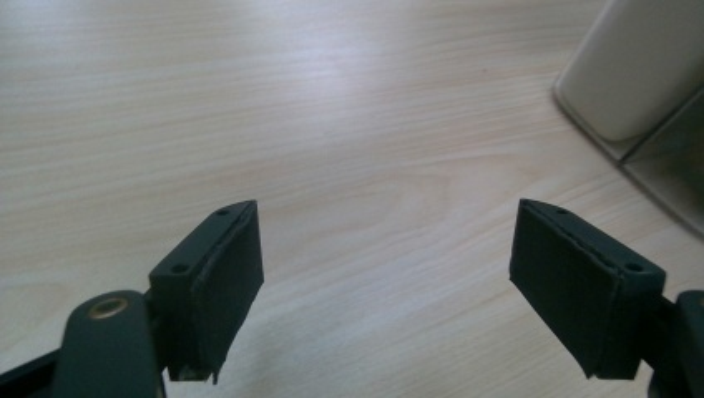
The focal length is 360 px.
Does pixel column 50, row 173 lie farther from the camera than pixel column 322, row 113? Yes or no?

no

Give me the depth of pixel column 130, row 92. Answer in millimetres.

194 mm

From where this photo was taken, how far away is pixel column 359, row 55? Answer in millimetres.

240 mm

i need the depth for the lid at column 635, row 70
Answer in millimetres.

185 mm

